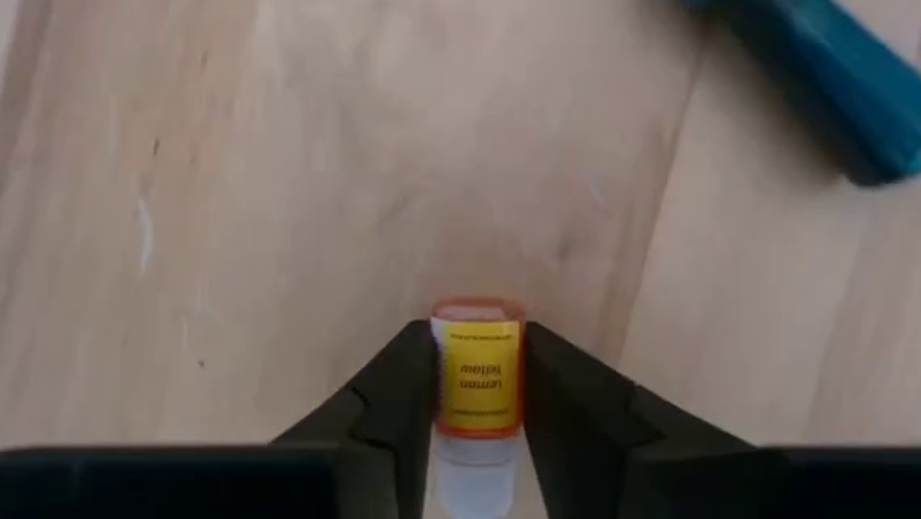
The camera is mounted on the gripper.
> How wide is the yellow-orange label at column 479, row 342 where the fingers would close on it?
approx. 1.3 cm
